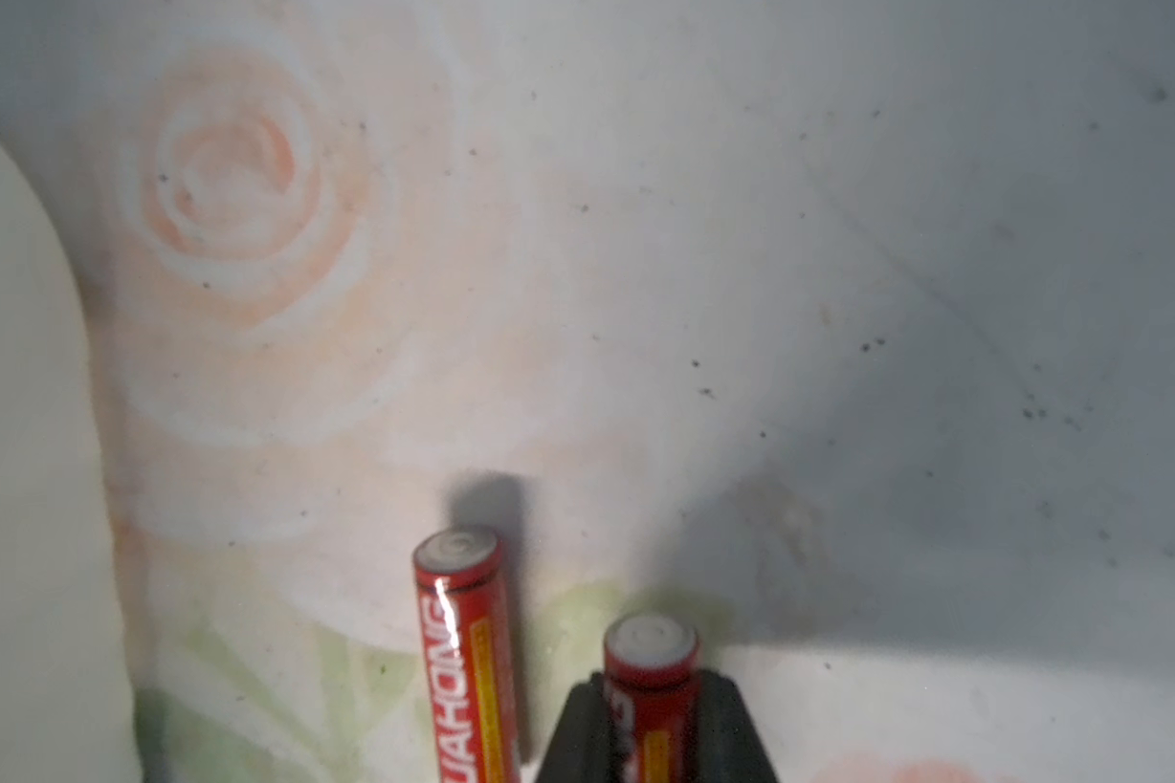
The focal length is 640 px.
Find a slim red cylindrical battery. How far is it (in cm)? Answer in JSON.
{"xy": [459, 570], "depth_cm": 9.6}
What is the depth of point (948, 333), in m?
0.090
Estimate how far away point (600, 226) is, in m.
0.092
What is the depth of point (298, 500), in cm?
10.9
